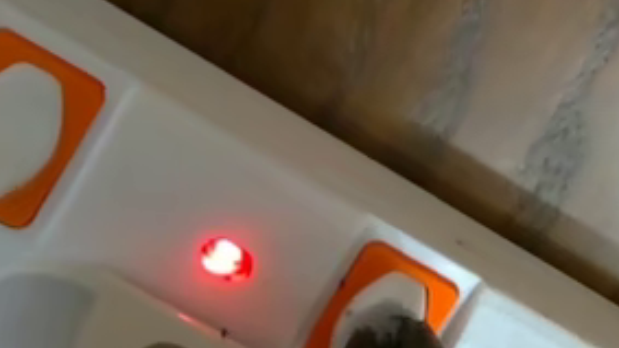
What is the depth value of the red light? Report lengths in cm. Round it. Don't use digits.

Nine centimetres.

